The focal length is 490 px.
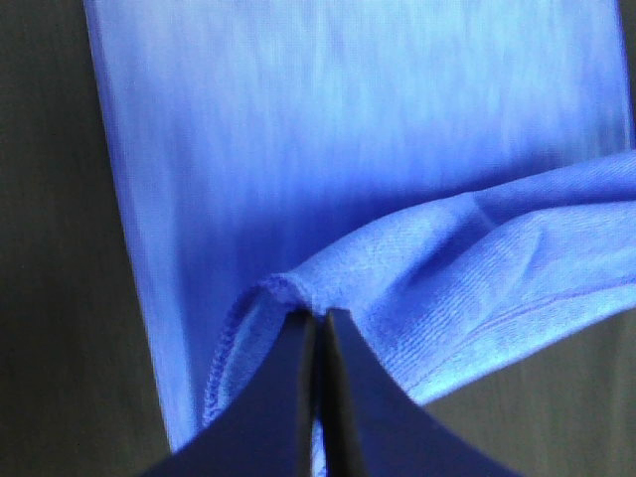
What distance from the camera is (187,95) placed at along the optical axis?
0.211m

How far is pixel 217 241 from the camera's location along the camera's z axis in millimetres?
215

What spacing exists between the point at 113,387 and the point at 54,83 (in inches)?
4.80

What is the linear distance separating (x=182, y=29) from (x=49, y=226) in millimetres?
98

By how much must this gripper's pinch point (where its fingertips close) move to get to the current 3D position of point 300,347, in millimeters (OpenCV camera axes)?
(-3, -6, -25)

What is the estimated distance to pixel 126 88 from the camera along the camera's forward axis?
0.201 meters

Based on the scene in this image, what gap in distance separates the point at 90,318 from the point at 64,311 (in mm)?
10

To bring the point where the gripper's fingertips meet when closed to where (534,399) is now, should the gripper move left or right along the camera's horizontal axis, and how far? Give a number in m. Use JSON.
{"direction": "right", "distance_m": 0.134}

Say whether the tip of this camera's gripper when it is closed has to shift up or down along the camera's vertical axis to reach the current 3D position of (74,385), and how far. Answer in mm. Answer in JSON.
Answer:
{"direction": "down", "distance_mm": 34}

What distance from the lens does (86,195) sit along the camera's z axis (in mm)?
196

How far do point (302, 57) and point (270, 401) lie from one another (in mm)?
189

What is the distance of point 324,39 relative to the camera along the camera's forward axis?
23.9cm

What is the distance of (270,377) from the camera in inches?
3.37

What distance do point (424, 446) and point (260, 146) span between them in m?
0.175

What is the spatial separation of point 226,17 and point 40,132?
0.300 ft

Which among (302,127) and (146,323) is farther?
(302,127)

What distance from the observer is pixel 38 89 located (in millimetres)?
189

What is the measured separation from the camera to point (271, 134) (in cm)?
22.7

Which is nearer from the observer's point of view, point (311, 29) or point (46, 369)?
point (46, 369)

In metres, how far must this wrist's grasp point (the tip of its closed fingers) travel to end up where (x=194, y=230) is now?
0.108

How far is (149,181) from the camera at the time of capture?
0.204 metres

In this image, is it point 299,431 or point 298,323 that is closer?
point 299,431

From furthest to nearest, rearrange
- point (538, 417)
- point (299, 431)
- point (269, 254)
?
point (538, 417) → point (269, 254) → point (299, 431)

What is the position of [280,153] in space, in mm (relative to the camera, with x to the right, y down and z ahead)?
(-17, -29, 228)

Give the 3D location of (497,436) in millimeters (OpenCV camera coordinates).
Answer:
(106, 129, 291)

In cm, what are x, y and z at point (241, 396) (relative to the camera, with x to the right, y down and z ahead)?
(-1.2, 2.9, 8.0)

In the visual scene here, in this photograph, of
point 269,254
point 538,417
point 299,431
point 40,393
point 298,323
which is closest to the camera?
point 299,431
